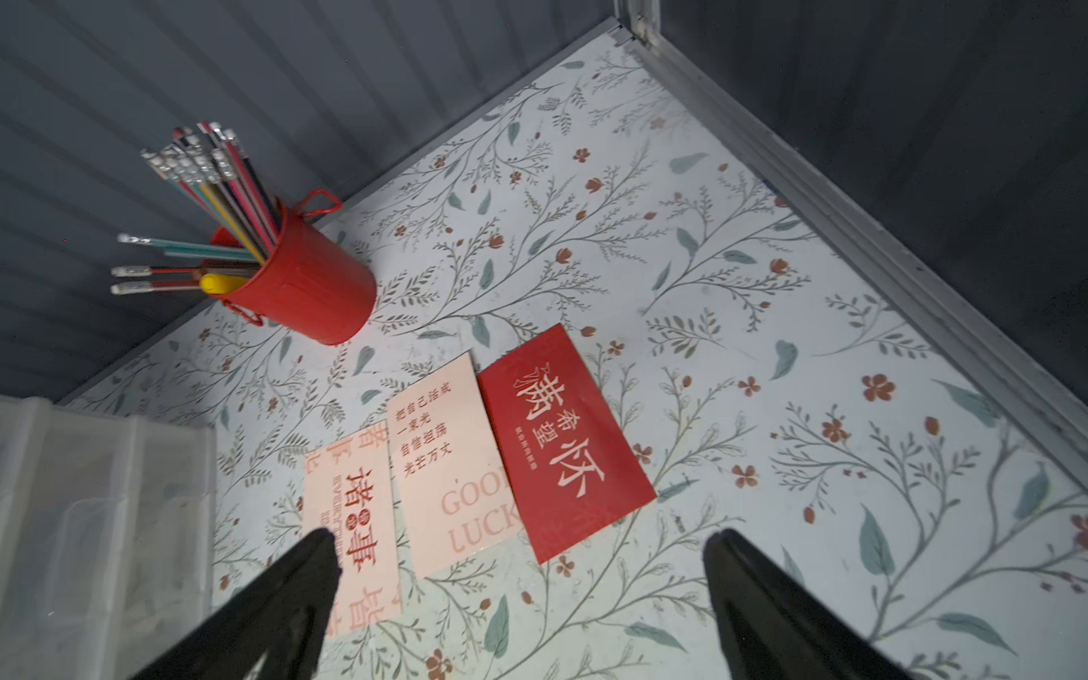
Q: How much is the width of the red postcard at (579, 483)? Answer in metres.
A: approx. 0.090 metres
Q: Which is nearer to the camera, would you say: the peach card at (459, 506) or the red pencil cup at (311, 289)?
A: the peach card
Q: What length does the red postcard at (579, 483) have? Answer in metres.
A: approx. 0.144 metres
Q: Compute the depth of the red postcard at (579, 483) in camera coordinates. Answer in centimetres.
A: approx. 27.1 centimetres
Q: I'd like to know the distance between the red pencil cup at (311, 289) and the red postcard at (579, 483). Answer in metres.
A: approx. 0.277 metres
